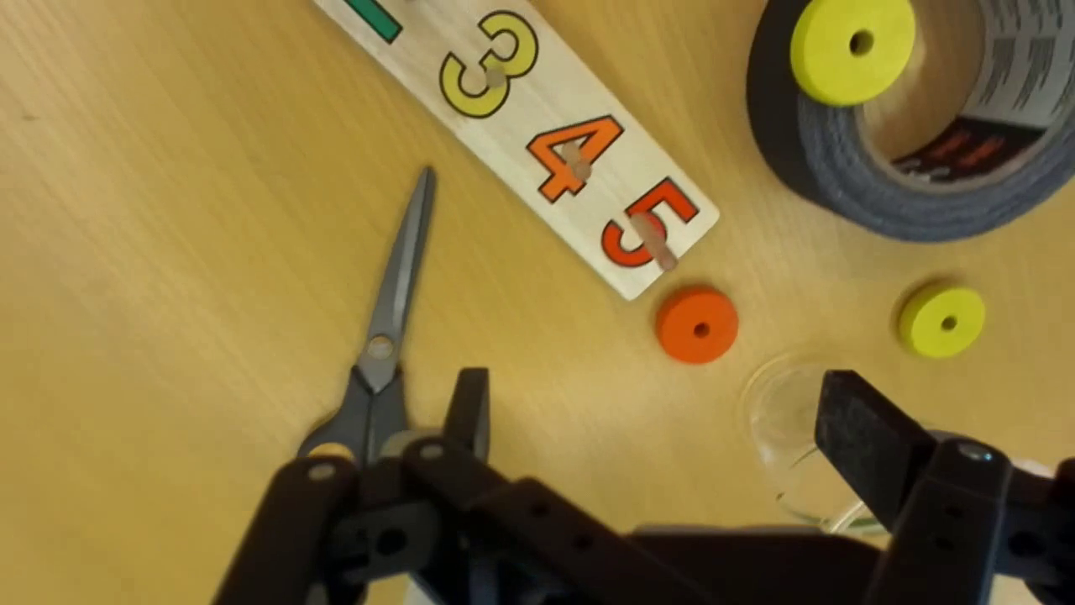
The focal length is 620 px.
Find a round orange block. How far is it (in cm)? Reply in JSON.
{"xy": [695, 316], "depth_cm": 27.6}
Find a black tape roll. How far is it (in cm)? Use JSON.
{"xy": [950, 192], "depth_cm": 22.3}
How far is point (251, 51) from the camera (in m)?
0.235
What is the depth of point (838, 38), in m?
0.189
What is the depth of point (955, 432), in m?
0.322
